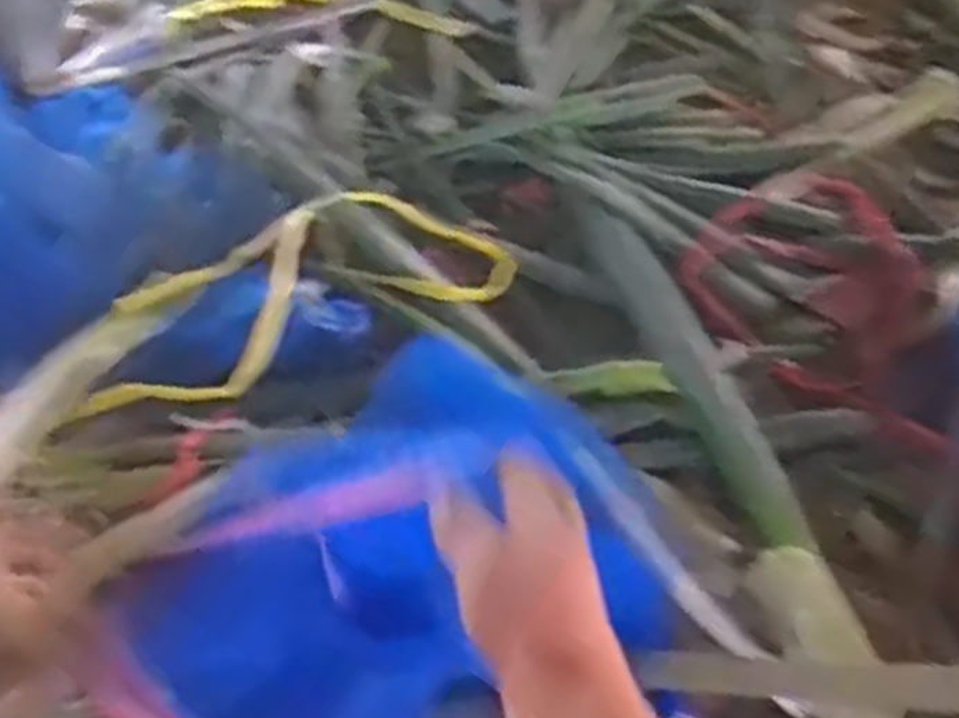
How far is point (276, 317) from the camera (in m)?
0.806
